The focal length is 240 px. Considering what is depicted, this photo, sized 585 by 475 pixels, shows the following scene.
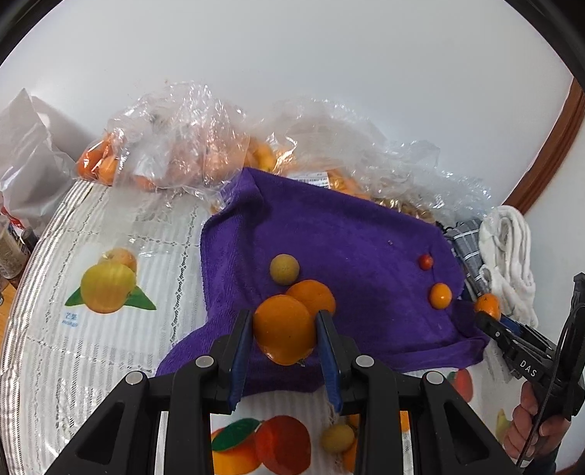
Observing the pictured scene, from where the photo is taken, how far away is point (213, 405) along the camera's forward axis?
5.9 cm

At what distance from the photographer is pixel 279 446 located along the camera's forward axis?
0.12m

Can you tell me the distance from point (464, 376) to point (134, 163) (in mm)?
473

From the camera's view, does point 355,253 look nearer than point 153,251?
No

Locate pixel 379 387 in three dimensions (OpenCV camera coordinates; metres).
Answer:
(0.028, 0.047, 0.060)

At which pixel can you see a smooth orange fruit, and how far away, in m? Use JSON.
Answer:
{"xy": [284, 336], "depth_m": 0.101}

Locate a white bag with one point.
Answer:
[21, 154]

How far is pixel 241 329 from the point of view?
94 millimetres

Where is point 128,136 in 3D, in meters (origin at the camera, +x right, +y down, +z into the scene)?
(-0.177, -0.116, 0.198)

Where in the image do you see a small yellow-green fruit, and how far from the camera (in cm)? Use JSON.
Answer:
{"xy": [284, 269], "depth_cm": 20.1}

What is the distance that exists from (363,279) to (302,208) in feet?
0.36

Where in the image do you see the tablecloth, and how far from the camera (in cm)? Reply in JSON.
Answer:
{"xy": [106, 228], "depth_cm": 18.6}

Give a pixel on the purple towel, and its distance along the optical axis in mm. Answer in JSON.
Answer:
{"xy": [345, 228], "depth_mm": 304}

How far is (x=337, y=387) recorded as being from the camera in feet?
0.22

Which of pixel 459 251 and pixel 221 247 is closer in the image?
pixel 221 247

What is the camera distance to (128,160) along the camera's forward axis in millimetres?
205

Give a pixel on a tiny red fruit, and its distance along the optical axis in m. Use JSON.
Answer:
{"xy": [425, 261], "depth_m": 0.301}

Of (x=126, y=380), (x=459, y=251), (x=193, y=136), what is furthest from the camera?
(x=459, y=251)

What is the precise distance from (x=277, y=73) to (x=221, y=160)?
165 millimetres

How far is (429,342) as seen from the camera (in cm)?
22.3

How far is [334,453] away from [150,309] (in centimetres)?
18.5

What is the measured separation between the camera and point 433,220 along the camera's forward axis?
0.40 metres

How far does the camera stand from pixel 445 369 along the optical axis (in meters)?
0.21
